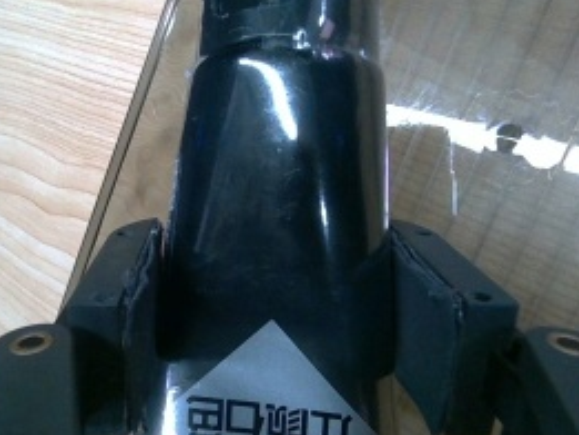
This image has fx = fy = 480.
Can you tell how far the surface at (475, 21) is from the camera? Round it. ~16 centimetres.
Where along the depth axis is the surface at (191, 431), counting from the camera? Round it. ~7 centimetres.
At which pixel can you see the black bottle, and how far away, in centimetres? (280, 185), 8 centimetres
